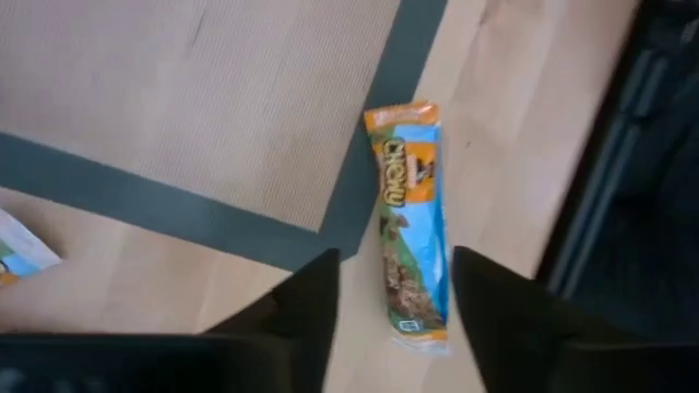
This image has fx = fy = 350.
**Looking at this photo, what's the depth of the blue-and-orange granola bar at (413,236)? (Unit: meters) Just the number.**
0.160

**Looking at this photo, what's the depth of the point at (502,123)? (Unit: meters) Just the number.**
0.190

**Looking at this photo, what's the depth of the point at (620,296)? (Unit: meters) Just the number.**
0.212

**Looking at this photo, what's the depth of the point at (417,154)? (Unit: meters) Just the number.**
0.157

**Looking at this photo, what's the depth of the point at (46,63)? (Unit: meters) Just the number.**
0.148

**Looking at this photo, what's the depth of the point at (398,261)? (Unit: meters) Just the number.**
0.165

